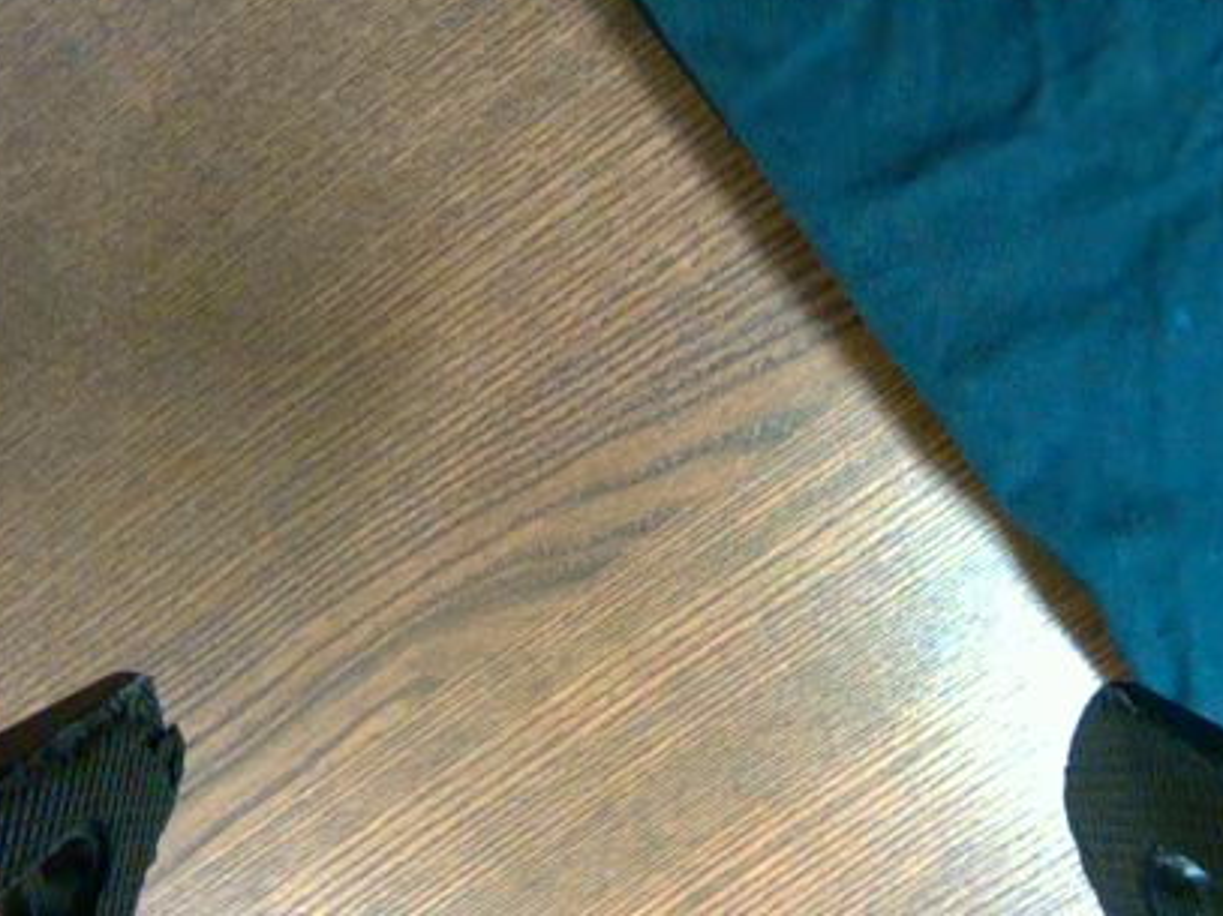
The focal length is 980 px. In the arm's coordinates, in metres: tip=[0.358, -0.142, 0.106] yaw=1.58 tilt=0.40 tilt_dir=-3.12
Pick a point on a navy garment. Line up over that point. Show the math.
Navy garment: pixel (1146, 88)
Spot straight below the gripper: (623, 516)
Error right in the picture ≈ 0.099 m
Error up in the picture ≈ 0.087 m
Picture right, in the arm's axes = (cos(yaw), sin(yaw)) = (cos(1.58), sin(1.58)) = (-0.009, 1.000)
Picture up, in the arm's axes = (-sin(yaw), cos(yaw)) = (-1.000, -0.009)
Move = error right × picture right + error up × picture up = 0.099 × (-0.009, 1.000) + 0.087 × (-1.000, -0.009) = (-0.088, 0.098) m
Target = tip + move = (0.358, -0.142) + (-0.088, 0.098) = (0.270, -0.044) m
Distance to move = √((-0.088)² + 0.098²) = 0.132 m
Lined up before the move (within 0.02 m)? 0.132 ≥ 0.02, so no
